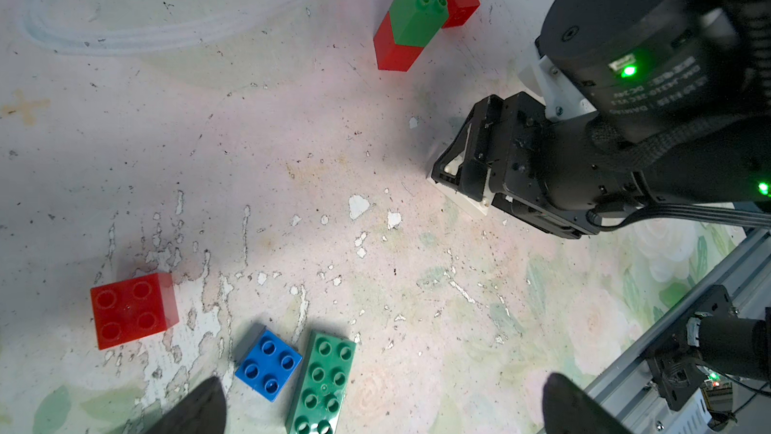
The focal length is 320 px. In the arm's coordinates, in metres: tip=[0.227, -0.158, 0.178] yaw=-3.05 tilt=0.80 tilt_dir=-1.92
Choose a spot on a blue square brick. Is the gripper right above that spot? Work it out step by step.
Blue square brick: at (270, 362)
Spot straight below the gripper: (295, 318)
Error right in the picture: about -0.018 m
Error up in the picture: about -0.023 m
Picture right, in the arm's axes = (cos(yaw), sin(yaw)) = (cos(-3.05), sin(-3.05)) = (-0.996, -0.091)
Picture up, in the arm's axes = (-sin(yaw), cos(yaw)) = (0.091, -0.996)
Move = error right * picture right + error up * picture up = -0.018 * (-0.996, -0.091) + (-0.023) * (0.091, -0.996) = (0.016, 0.025) m
Goal = tip + move = (0.227, -0.158) + (0.016, 0.025) = (0.243, -0.133) m
Length of the move = sqrt(0.016^2 + 0.025^2) = 0.030 m
Lined up (within 0.02 m)? 0.030 >= 0.02, so no
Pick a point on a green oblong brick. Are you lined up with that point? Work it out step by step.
Green oblong brick: at (417, 7)
Spot straight below the gripper: (295, 318)
Error right in the picture: about 0.069 m
Error up in the picture: about 0.220 m
Picture right, in the arm's axes = (cos(yaw), sin(yaw)) = (cos(-3.05), sin(-3.05)) = (-0.996, -0.091)
Picture up, in the arm's axes = (-sin(yaw), cos(yaw)) = (0.091, -0.996)
Move = error right * picture right + error up * picture up = 0.069 * (-0.996, -0.091) + 0.220 * (0.091, -0.996) = (-0.049, -0.225) m
Goal = tip + move = (0.227, -0.158) + (-0.049, -0.225) = (0.178, -0.383) m
Length of the move = sqrt((-0.049)^2 + (-0.225)^2) = 0.230 m
Lined up (within 0.02 m)? 0.230 >= 0.02, so no
